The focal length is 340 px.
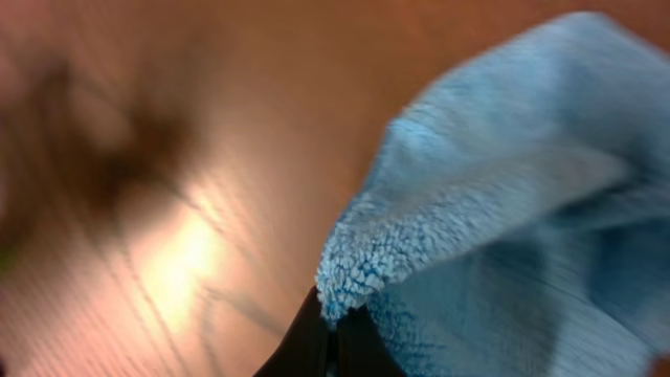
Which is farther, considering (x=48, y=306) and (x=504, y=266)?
(x=48, y=306)

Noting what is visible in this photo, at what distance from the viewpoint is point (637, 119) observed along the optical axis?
21.7 centimetres

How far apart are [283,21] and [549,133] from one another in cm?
19.3

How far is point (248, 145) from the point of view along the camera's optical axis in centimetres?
23.2

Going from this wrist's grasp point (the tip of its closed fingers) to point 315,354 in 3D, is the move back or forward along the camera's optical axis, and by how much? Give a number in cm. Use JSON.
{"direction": "back", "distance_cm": 3.5}

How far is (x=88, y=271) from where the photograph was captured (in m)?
0.240

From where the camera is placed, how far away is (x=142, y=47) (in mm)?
236

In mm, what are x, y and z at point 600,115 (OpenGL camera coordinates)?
(175, 47, -219)

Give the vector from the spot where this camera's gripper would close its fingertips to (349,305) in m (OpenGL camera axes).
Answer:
(0.004, 0.008, 0.016)

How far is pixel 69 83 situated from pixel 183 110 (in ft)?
0.284

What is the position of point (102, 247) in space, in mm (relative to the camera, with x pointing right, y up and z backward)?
(-163, -43, -239)

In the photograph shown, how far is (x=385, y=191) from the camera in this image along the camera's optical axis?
0.223 metres

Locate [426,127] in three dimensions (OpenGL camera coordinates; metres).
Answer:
(0.063, 0.040, -0.225)

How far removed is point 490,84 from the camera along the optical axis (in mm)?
223

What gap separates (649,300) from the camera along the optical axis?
0.210m

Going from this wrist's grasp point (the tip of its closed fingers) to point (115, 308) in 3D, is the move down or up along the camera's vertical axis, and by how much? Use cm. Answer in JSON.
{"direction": "down", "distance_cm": 5.1}

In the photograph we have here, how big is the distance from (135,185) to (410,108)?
0.198 m

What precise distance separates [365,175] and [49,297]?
242 millimetres

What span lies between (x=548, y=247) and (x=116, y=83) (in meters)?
0.313

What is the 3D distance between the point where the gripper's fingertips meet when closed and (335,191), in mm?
138

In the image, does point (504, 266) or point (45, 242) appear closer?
point (504, 266)

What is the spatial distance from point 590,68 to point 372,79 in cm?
14.2

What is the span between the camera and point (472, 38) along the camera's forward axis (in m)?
0.223

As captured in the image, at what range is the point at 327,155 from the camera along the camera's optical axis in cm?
23.0
